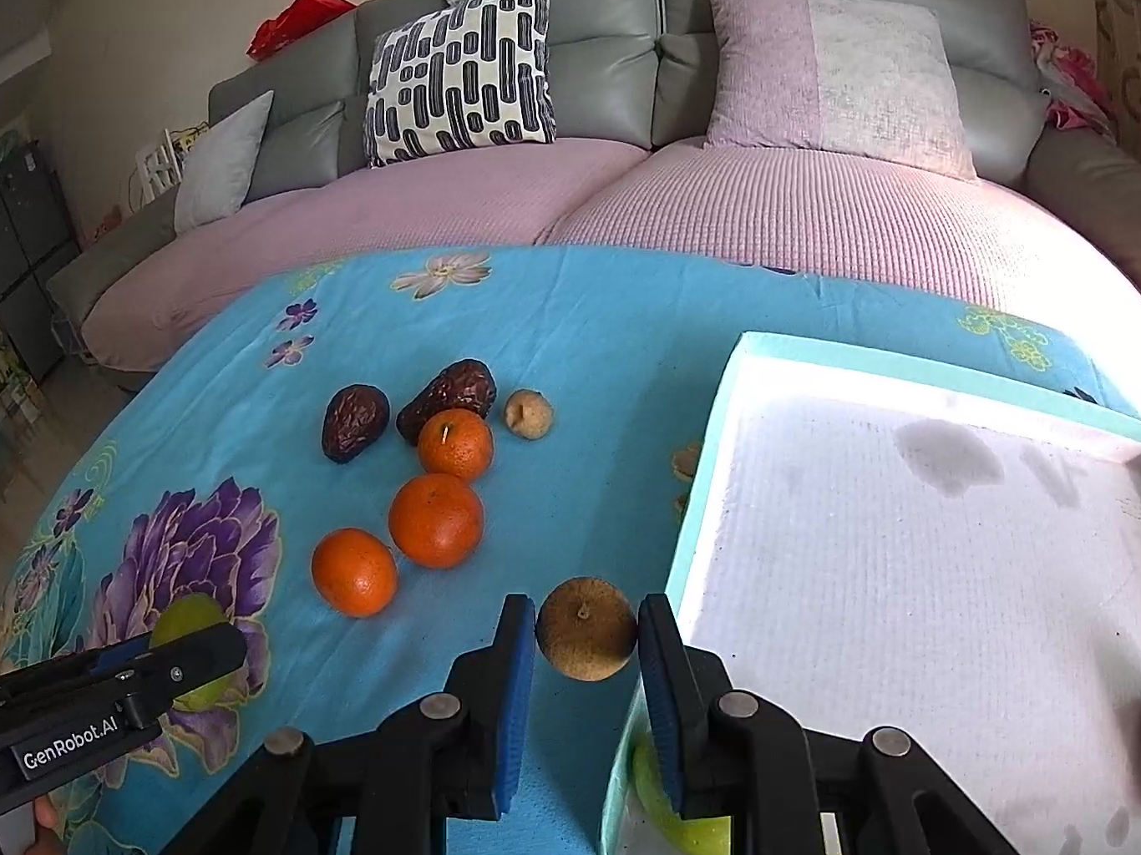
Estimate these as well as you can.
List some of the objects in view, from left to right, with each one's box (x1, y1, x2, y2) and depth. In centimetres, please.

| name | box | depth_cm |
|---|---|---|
| light gray pillow | [174, 90, 274, 234] | 95.6 |
| dried red date | [322, 384, 390, 463] | 25.1 |
| dried red date | [396, 359, 497, 446] | 24.6 |

